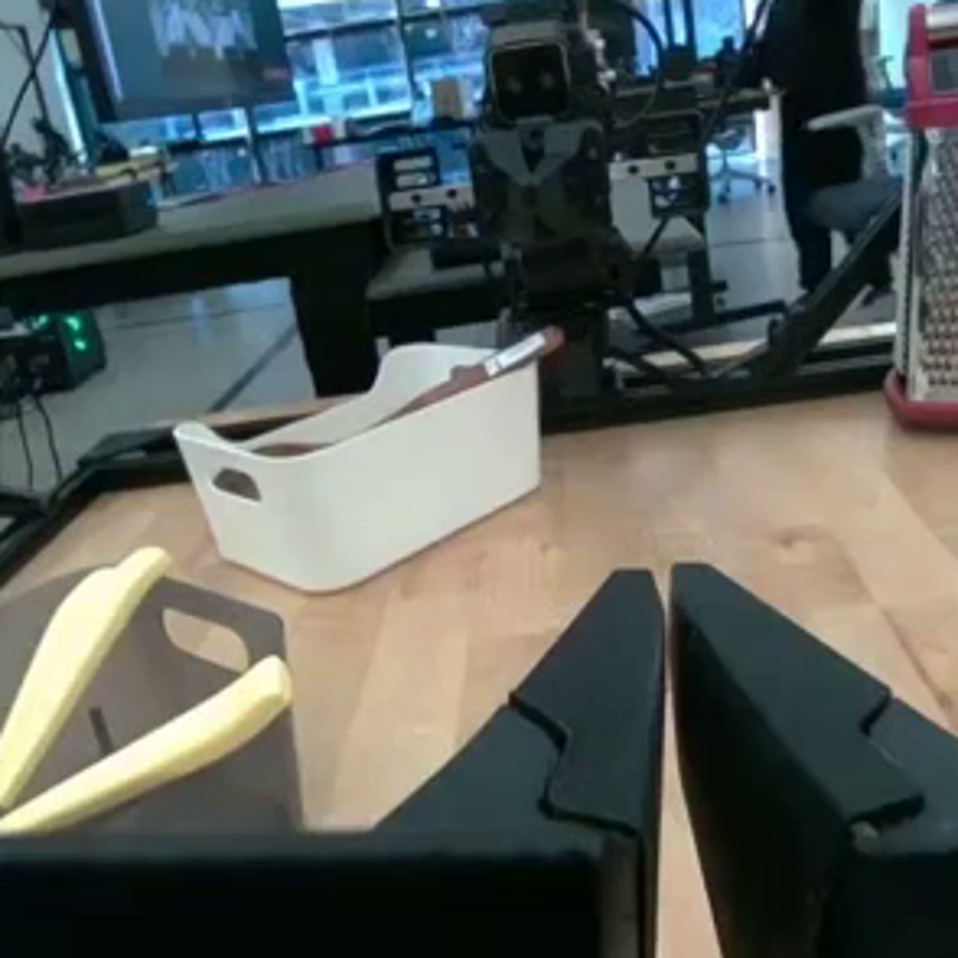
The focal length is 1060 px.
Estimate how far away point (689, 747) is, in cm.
9.3
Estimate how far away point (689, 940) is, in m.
0.31
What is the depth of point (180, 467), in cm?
78.1
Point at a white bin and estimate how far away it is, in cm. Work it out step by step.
Pixel: (366, 500)
Edges: (213, 524), (535, 409)
Span in pixels = sqrt((535 - 213)^2 + (524 - 409)^2) = 342 px
True span ≈ 19.9 cm
Depth = focal length * true span / span in pixels = 1060 * 19.9 / 342 = 61.7 cm
